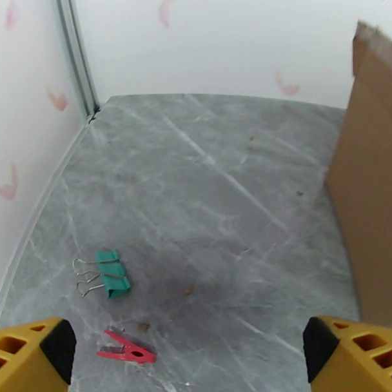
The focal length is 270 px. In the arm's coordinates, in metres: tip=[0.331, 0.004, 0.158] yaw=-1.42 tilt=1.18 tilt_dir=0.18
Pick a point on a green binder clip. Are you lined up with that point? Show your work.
Green binder clip: at (105, 274)
Where the gripper would land, going straight down: (204, 367)
Error right in the picture ≈ -0.096 m
Error up in the picture ≈ 0.089 m
Picture right, in the arm's axes = (cos(yaw), sin(yaw)) = (cos(-1.42), sin(-1.42)) = (0.150, -0.989)
Picture up, in the arm's axes = (-sin(yaw), cos(yaw)) = (0.989, 0.150)
Move = error right × picture right + error up × picture up = -0.096 × (0.150, -0.989) + 0.089 × (0.989, 0.150) = (0.074, 0.108) m
Goal = tip + move = (0.331, 0.004) + (0.074, 0.108) = (0.405, 0.112) m
Length of the move = √(0.074² + 0.108²) = 0.131 m
Lined up (within 0.02 m)? 0.131 ≥ 0.02, so no
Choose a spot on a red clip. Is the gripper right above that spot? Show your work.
Red clip: at (128, 350)
Where the gripper would land, going straight down: (204, 367)
Error right in the picture ≈ -0.068 m
Error up in the picture ≈ 0.013 m
Picture right, in the arm's axes = (cos(yaw), sin(yaw)) = (cos(-1.42), sin(-1.42)) = (0.150, -0.989)
Picture up, in the arm's axes = (-sin(yaw), cos(yaw)) = (0.989, 0.150)
Move = error right × picture right + error up × picture up = -0.068 × (0.150, -0.989) + 0.013 × (0.989, 0.150) = (0.003, 0.069) m
Goal = tip + move = (0.331, 0.004) + (0.003, 0.069) = (0.334, 0.073) m
Length of the move = √(0.003² + 0.069²) = 0.069 m
Lined up (within 0.02 m)? 0.069 ≥ 0.02, so no
